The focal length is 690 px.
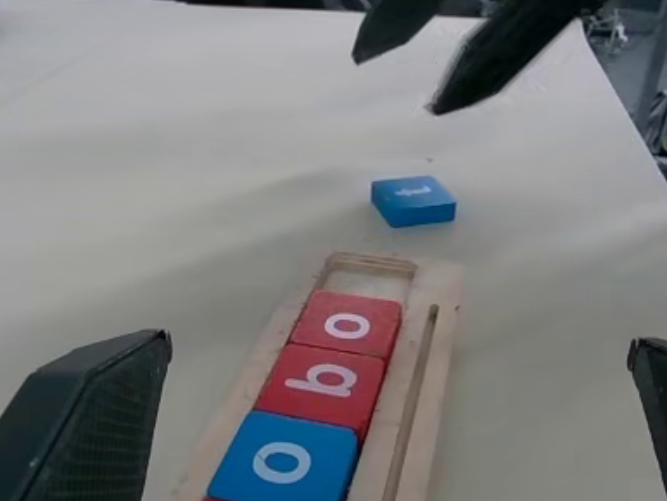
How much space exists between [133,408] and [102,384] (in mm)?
12

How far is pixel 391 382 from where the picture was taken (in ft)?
0.66

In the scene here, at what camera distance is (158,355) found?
0.324 ft

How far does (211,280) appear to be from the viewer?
0.28 m

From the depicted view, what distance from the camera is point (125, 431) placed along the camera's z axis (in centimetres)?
8.2

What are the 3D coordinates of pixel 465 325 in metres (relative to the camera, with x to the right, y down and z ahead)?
(0.050, 0.029, 0.258)

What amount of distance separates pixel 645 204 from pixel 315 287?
0.19 metres

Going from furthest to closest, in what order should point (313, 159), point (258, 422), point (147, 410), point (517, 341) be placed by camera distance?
point (313, 159) → point (517, 341) → point (258, 422) → point (147, 410)

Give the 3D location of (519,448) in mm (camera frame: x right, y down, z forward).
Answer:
(57, 60, 202)

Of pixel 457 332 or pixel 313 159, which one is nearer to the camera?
pixel 457 332

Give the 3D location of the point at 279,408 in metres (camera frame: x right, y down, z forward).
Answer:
(-0.015, 0.044, 0.187)

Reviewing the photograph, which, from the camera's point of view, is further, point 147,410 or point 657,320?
point 657,320

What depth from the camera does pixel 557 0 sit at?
281 millimetres

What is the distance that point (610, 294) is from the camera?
0.27 metres

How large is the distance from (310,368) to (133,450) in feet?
0.39

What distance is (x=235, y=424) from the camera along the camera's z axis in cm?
18.4

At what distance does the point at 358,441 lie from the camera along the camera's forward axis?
17.7 centimetres

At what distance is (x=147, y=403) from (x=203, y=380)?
138 millimetres

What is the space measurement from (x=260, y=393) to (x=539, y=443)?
8.6 cm

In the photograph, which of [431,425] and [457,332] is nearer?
[431,425]

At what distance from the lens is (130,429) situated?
84 millimetres

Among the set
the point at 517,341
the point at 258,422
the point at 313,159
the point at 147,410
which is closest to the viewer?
the point at 147,410

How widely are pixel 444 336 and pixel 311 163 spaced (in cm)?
17.5
